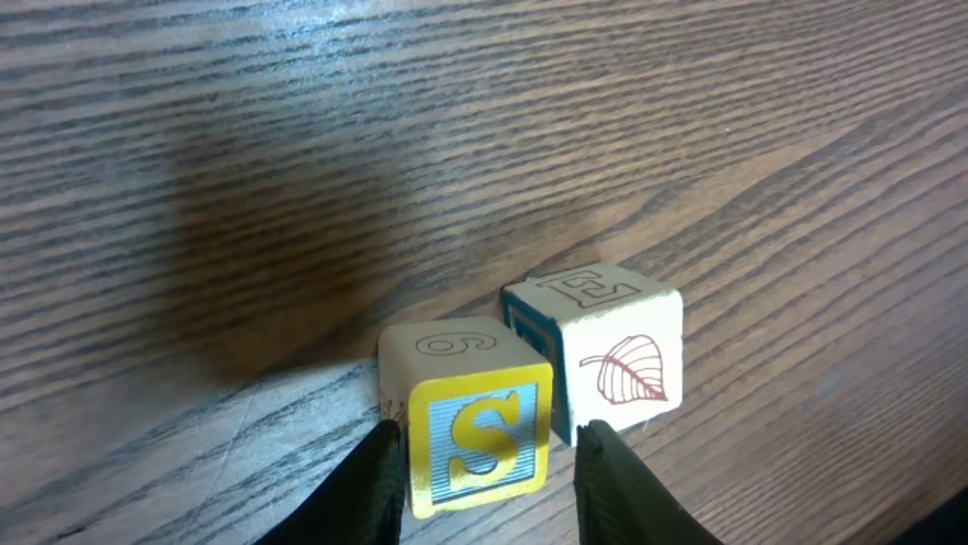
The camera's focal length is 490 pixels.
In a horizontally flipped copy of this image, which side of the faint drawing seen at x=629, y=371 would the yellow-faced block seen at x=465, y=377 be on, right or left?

right

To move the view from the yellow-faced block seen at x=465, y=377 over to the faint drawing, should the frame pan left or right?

right

